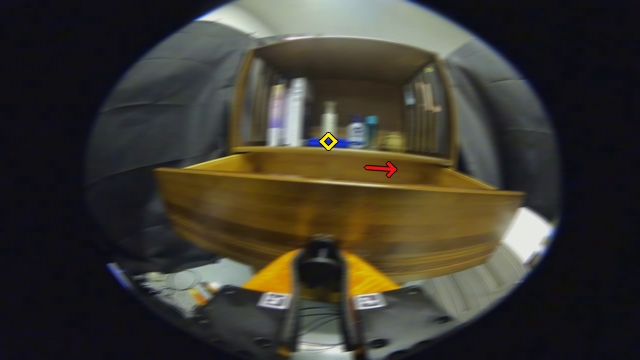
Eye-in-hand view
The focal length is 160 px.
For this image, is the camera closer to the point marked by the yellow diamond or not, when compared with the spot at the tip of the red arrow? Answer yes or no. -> no
